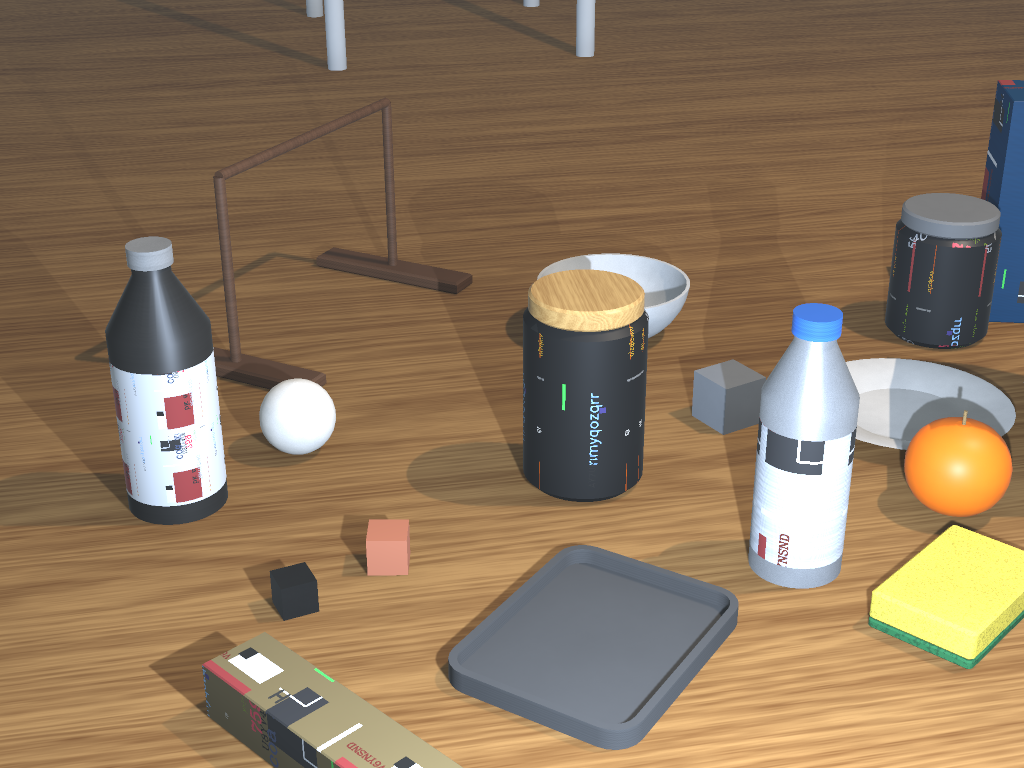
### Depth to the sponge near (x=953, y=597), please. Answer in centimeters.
89.0 cm.

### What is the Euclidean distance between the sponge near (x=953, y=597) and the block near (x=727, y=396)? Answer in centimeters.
28.0 cm.

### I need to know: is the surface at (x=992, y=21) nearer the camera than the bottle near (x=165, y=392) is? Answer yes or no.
No.

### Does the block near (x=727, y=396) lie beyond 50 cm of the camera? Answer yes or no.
Yes.

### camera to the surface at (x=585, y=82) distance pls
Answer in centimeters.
210.5 cm.

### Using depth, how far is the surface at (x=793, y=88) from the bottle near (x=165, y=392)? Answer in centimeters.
133.0 cm.

